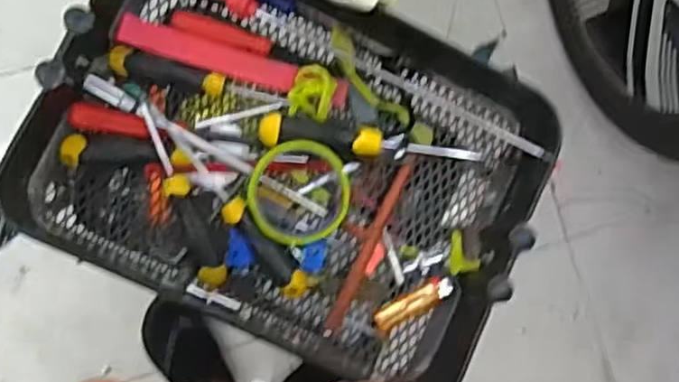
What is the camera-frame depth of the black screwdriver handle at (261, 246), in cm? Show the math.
Edges: (226, 202), (304, 294)
Actual span across the view ~ 10.9 cm
Span in pixels = sqrt((304 - 226)**2 + (294 - 202)**2) = 121 px
Focal length ~ 710 px
Depth = focal length * actual span / span in pixels = 710 * 10.9 / 121 = 64.0 cm
